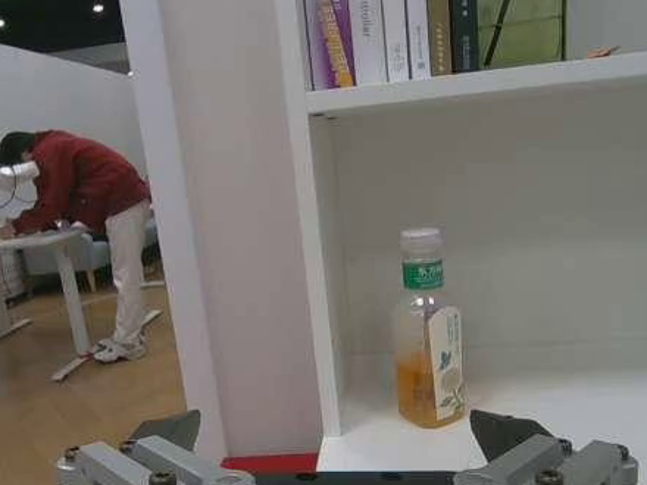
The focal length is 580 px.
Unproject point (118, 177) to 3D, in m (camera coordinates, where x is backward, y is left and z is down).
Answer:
(-2.906, 1.032, -0.325)

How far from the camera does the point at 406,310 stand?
58.4 cm

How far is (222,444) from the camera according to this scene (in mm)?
875

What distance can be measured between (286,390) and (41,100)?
5.406m

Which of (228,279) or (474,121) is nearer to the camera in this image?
(474,121)

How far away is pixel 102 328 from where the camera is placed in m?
3.769

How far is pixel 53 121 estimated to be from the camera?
5492 millimetres

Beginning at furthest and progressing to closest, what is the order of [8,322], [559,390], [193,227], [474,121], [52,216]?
[8,322] → [52,216] → [193,227] → [474,121] → [559,390]

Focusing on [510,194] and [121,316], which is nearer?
[510,194]

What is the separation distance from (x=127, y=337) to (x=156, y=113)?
2548 mm

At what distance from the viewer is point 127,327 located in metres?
3.076

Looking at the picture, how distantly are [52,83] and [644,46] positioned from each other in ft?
19.121

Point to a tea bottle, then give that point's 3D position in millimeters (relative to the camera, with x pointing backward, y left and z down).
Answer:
(427, 332), at (-570, -102, 90)

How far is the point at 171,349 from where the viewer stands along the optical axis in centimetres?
323.8

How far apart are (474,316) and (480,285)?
0.145ft

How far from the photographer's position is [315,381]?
84.7 cm

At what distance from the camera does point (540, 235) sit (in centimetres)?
76.7

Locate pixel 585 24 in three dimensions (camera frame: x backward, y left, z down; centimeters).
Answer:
(-71.9, -31.3, -25.9)
